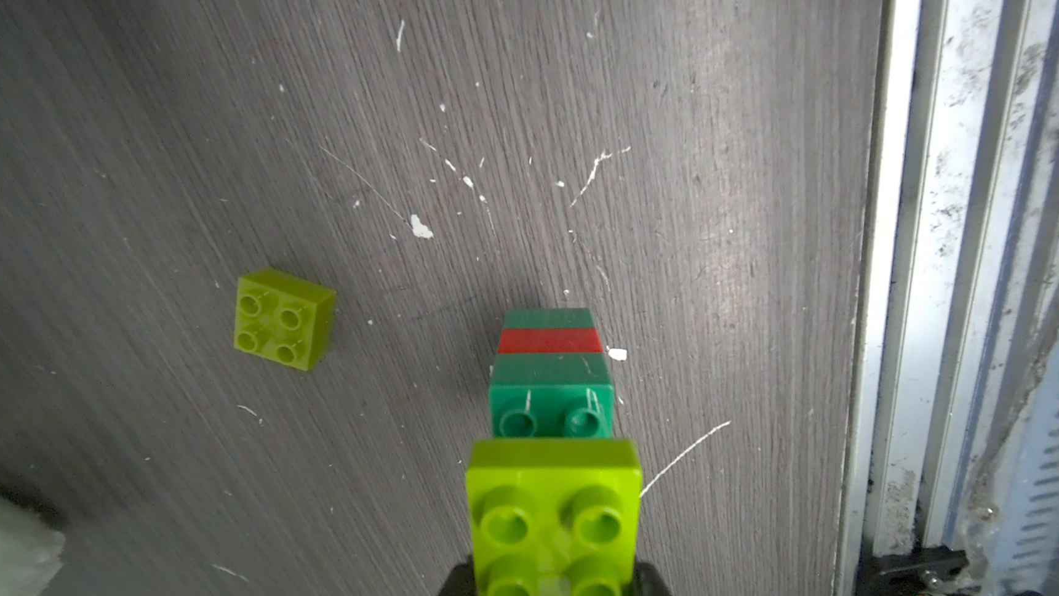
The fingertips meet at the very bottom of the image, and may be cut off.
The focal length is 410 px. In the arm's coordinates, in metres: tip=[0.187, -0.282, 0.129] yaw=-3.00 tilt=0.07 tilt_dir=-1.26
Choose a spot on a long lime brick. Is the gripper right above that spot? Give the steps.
Long lime brick: pixel (554, 512)
Spot straight below the gripper: (546, 589)
Offset right in the picture ≈ 0.002 m
Offset up in the picture ≈ 0.031 m
Picture right, in the arm's axes = (cos(yaw), sin(yaw)) = (cos(-3.00), sin(-3.00)) = (-0.990, -0.141)
Picture up, in the arm's axes = (-sin(yaw), cos(yaw)) = (0.141, -0.990)
Move = offset right * picture right + offset up * picture up = 0.002 * (-0.990, -0.141) + 0.031 * (0.141, -0.990) = (0.002, -0.031) m
New position = tip + move = (0.187, -0.282) + (0.002, -0.031) = (0.189, -0.313) m
Length of the move = sqrt(0.002^2 + (-0.031)^2) = 0.031 m
Lined up (within 0.02 m)? 0.031 >= 0.02, so no
